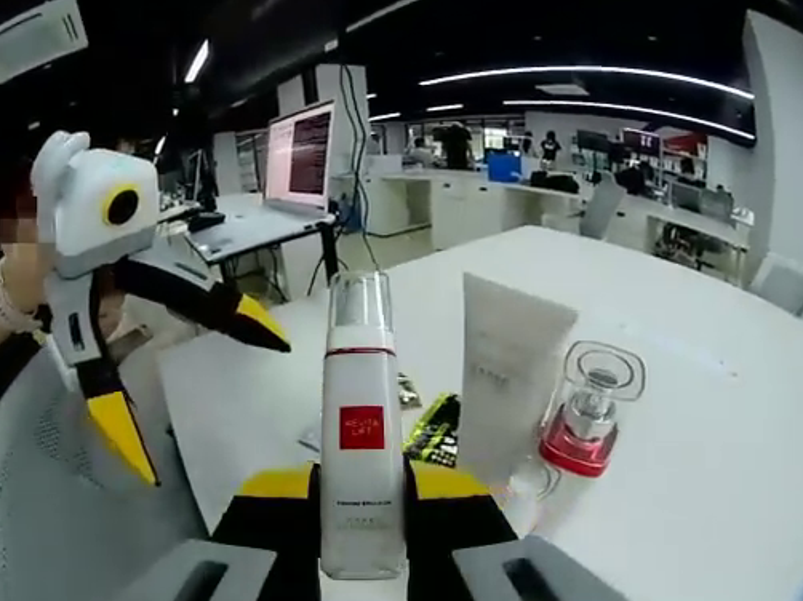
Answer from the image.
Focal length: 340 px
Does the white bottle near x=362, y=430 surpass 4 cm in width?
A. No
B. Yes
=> A.
